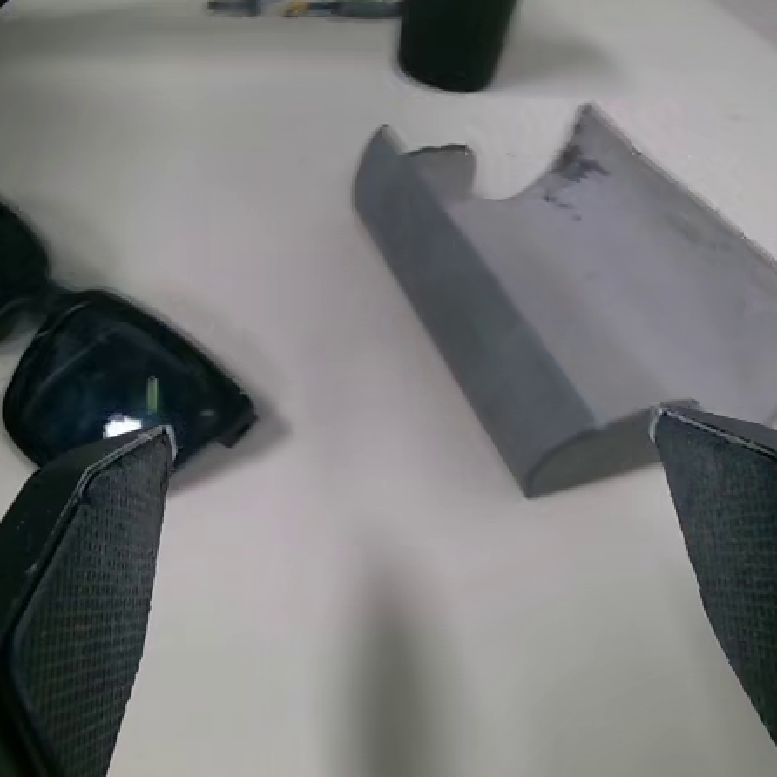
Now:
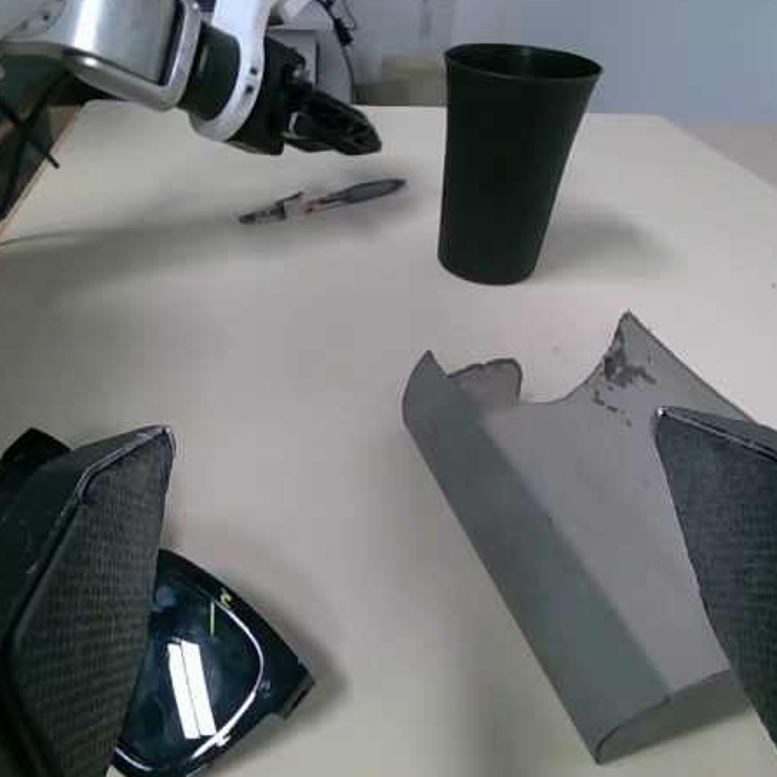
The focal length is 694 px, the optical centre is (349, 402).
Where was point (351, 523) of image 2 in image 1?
[296, 292]
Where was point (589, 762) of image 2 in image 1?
[519, 495]
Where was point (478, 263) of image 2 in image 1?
[436, 65]
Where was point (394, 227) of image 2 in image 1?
[349, 29]
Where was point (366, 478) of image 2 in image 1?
[313, 254]
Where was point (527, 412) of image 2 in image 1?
[479, 205]
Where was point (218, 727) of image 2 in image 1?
hidden
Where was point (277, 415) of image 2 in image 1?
[222, 194]
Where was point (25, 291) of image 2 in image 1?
out of view
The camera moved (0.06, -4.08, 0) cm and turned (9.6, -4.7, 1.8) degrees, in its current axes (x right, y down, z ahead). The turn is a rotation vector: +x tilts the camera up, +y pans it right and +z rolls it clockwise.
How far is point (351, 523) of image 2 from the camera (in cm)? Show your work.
In image 1: (296, 292)
Lens distortion: small
Corrected for the turn = (296, 292) rotated by (-9.6, 4.7, -1.8) degrees = (352, 410)
Disparity in y = 410 - 523 = -113 px
Pixels from centre = 410 - 402 = 8 px
Depth = (focal length * move down - pixels from centre * move ahead) / disparity = (694 * (-4.08) - 8 * 0) / (-113) = (-2831.52 - 0) / (-113) = -2831.52 / (-113) = 25.1 cm
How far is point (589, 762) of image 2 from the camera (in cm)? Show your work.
In image 1: (519, 495)
Lens distortion: small
Corrected for the turn = (519, 495) rotated by (-9.6, 4.7, -1.8) degrees = (593, 614)
Disparity in y = 614 - 762 = -148 px
Pixels from centre = 614 - 402 = 212 px
Depth = (focal length * move down - pixels from centre * move ahead) / disparity = (694 * (-4.08) - 212 * 0) / (-148) = (-2831.52 - 0) / (-148) = -2831.52 / (-148) = 19.1 cm
